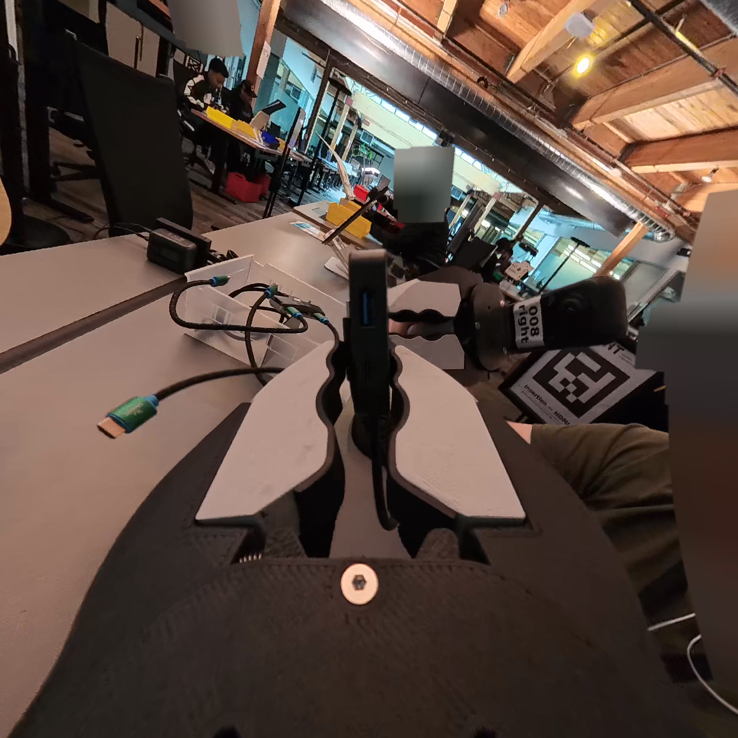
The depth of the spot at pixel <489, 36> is 15.0 feet.
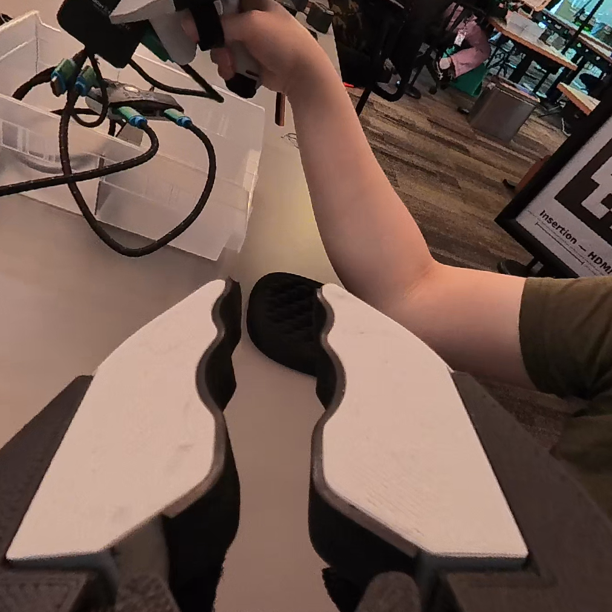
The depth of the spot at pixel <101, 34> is 1.3 feet.
